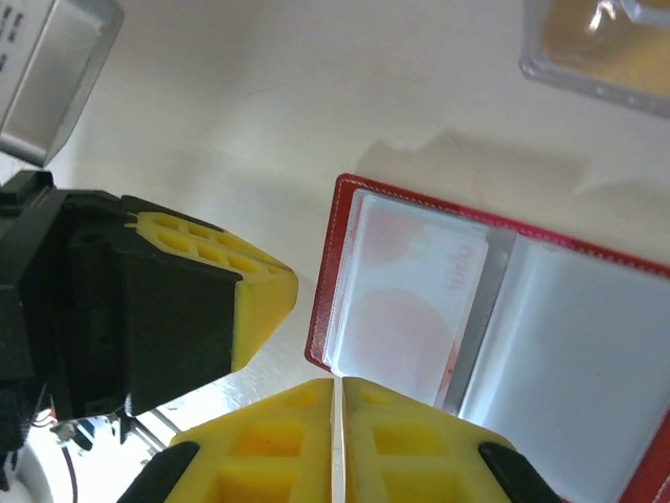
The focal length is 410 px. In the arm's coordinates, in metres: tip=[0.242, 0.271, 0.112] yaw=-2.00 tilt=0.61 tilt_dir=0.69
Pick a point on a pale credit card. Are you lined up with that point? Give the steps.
Pale credit card: at (411, 299)
Going straight down, the gripper lands at: (455, 295)
Gap right in the picture ≈ -0.019 m
Gap up in the picture ≈ -0.005 m
Picture right, in the arm's axes = (cos(yaw), sin(yaw)) = (cos(-2.00), sin(-2.00)) = (-0.416, -0.909)
Picture up, in the arm's axes = (-sin(yaw), cos(yaw)) = (0.909, -0.416)
Move = gap right × picture right + gap up × picture up = -0.019 × (-0.416, -0.909) + (-0.005) × (0.909, -0.416) = (0.003, 0.019) m
Target = tip + move = (0.242, 0.271) + (0.003, 0.019) = (0.245, 0.290) m
Length of the move = √(0.003² + 0.019²) = 0.019 m
Lined up (within 0.02 m)? 0.019 < 0.02, so yes
